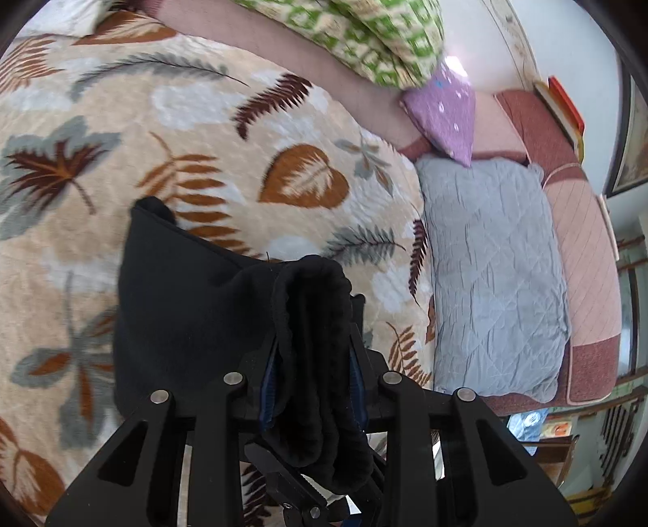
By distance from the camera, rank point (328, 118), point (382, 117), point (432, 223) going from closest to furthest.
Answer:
point (328, 118) → point (382, 117) → point (432, 223)

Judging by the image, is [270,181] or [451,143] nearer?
[270,181]

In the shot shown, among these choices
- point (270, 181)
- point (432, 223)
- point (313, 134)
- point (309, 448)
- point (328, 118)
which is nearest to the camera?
point (309, 448)

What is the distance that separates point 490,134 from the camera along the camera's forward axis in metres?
0.502

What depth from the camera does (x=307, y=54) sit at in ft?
1.034

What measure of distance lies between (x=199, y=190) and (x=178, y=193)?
22 millimetres

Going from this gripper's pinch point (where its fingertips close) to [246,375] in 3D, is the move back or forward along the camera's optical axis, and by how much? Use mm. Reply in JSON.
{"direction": "back", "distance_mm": 50}

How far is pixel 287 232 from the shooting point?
282 mm

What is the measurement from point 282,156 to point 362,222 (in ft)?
0.519

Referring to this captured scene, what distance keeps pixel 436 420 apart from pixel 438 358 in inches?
17.91

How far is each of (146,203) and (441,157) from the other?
61.8cm

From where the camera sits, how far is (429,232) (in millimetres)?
523

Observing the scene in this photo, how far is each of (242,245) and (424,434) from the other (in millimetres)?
225

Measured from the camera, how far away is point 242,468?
17.5cm

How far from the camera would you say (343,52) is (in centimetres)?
28.0

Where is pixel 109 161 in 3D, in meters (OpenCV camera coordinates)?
(-0.188, -0.096, 0.159)

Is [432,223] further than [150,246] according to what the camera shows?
Yes

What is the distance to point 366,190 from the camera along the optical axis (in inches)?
16.04

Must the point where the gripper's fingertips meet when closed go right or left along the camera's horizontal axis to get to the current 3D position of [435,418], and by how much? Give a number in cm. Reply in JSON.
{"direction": "right", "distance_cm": 4.0}

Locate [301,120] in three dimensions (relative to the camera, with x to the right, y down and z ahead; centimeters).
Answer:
(-1.7, -22.7, 34.4)

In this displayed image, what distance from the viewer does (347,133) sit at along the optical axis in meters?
0.419

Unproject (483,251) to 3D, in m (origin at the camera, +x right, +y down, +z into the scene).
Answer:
(0.364, -0.031, 0.436)

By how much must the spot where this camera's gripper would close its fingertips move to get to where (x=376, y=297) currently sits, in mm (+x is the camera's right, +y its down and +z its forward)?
(96, 12, 228)

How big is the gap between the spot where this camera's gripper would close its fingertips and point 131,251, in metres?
0.150

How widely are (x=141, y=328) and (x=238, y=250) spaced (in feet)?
0.398

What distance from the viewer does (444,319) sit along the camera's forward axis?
455mm

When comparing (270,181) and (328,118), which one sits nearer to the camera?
(270,181)
